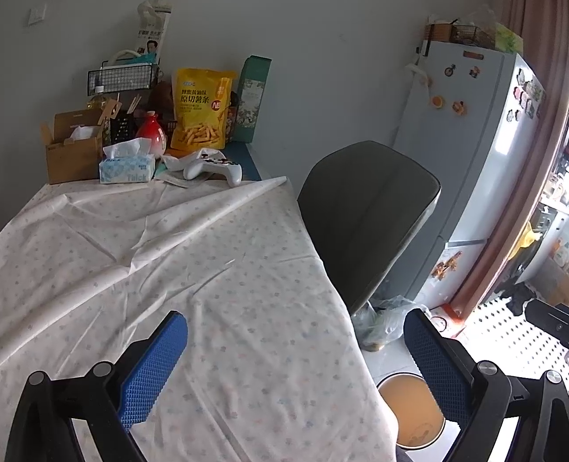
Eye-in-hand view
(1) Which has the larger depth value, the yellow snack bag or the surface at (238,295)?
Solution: yellow snack bag
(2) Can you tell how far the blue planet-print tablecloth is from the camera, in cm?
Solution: not in frame
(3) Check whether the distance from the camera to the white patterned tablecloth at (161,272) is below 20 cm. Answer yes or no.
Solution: no
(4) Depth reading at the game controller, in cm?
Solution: 66.0
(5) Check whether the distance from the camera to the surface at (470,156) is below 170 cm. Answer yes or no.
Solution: yes
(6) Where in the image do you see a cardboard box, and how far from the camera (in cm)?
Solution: (73,148), 50.6 cm
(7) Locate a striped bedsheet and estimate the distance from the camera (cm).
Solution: not in frame
